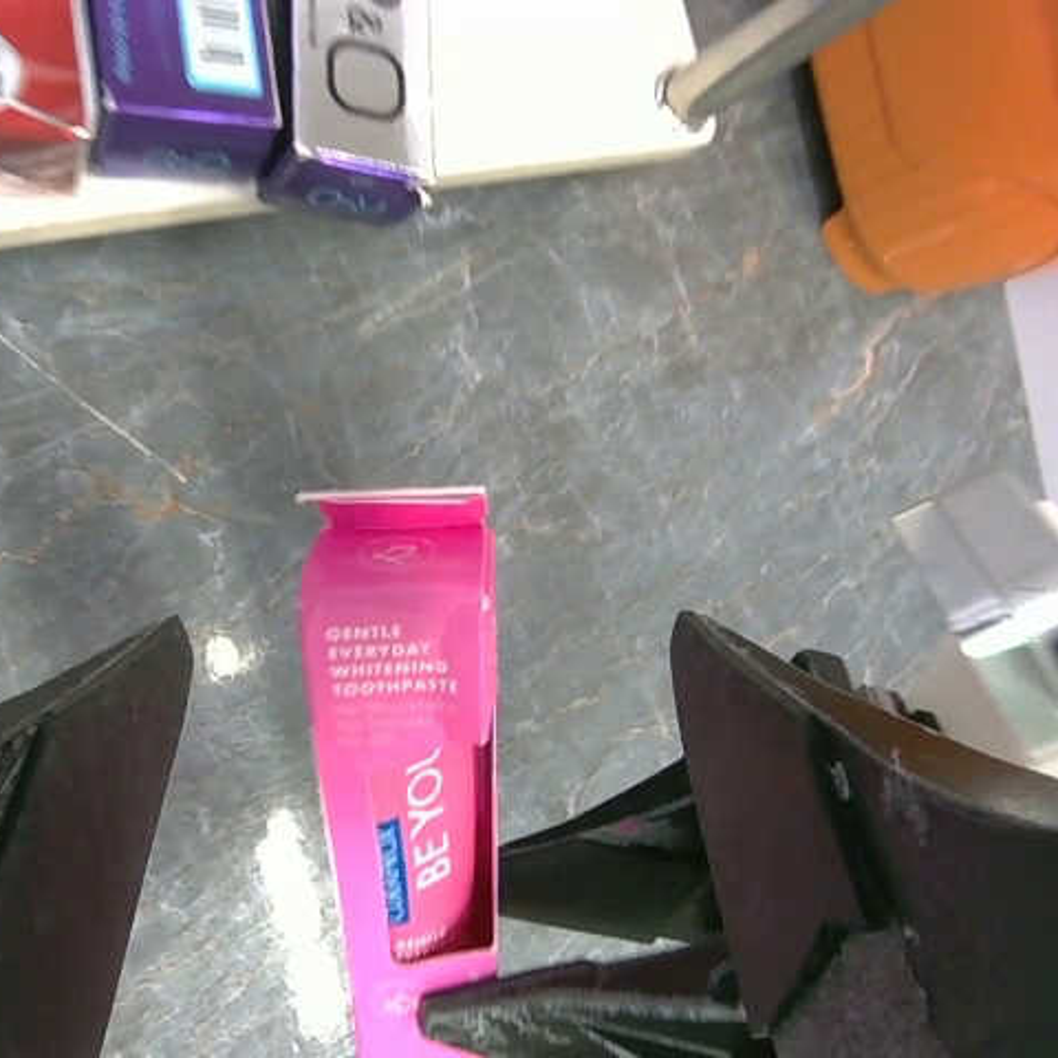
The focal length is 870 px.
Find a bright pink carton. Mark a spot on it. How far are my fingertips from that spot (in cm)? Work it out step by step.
Where the fingertips would meet: at (428, 640), depth: about 14.9 cm
Bright pink carton: at (397, 633), depth: about 17.8 cm
Forward = object depth - fingertip depth = 17.8 - 14.9 = 2.9 cm
Right of the fingertips: about -0.7 cm
Down from the fingertips: about 0.2 cm
Total distance = sqrt(forward^2 + right^2 + down^2) = sqrt(2.9^2 + (-0.7)^2 + 0.2^2) = 3.0 cm
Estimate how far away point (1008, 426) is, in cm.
61.6
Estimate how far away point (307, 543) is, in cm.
35.3
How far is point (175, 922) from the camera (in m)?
0.317
